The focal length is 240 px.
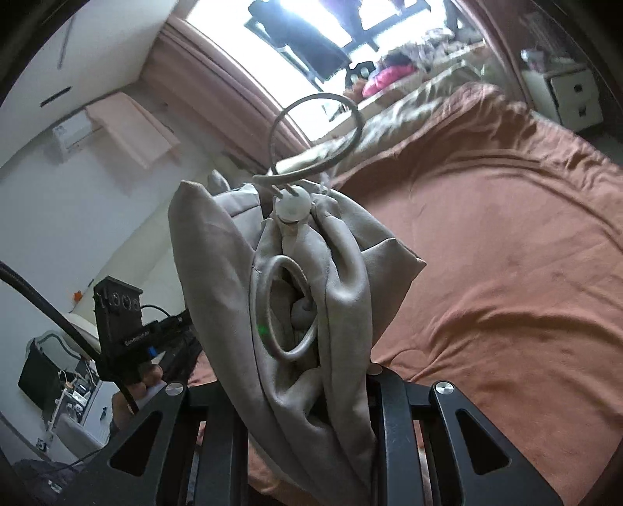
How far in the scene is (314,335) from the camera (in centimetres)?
7.9

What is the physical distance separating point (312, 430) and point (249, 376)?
0.087 feet

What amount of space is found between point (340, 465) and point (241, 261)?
0.257ft

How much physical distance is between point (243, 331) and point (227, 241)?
0.027m

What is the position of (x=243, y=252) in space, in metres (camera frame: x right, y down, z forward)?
(-0.020, -0.003, 0.075)

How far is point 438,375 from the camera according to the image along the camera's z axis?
0.756 feet

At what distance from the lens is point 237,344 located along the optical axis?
65 mm

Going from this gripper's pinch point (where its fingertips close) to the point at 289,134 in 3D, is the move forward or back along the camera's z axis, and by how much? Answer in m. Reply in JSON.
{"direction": "forward", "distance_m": 1.514}

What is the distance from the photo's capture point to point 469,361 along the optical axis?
210mm

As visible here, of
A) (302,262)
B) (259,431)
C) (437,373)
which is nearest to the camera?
(259,431)

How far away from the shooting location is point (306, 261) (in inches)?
3.26

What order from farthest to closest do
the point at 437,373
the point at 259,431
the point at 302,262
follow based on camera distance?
the point at 437,373 → the point at 302,262 → the point at 259,431

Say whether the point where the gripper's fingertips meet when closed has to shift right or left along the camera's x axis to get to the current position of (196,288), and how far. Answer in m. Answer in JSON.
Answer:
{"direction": "left", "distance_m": 0.033}

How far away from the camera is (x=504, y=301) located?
0.722 feet

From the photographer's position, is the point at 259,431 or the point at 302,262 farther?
the point at 302,262

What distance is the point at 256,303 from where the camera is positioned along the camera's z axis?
0.074 m

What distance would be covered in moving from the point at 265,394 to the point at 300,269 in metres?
0.043

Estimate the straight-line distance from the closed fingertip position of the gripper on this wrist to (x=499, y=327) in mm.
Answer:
233

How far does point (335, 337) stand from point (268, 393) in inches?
1.06

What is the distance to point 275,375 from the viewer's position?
0.069 meters

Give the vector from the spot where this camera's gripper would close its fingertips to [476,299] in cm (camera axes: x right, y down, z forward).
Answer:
(21.7, 1.4, 12.9)

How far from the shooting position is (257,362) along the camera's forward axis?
6.9 centimetres

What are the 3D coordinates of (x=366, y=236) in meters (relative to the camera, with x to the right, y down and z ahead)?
(0.026, -0.011, 0.106)

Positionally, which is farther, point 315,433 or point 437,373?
point 437,373

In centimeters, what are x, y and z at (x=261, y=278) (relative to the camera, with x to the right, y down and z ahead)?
(-1.5, 0.6, 7.7)

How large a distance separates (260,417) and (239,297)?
3.8cm
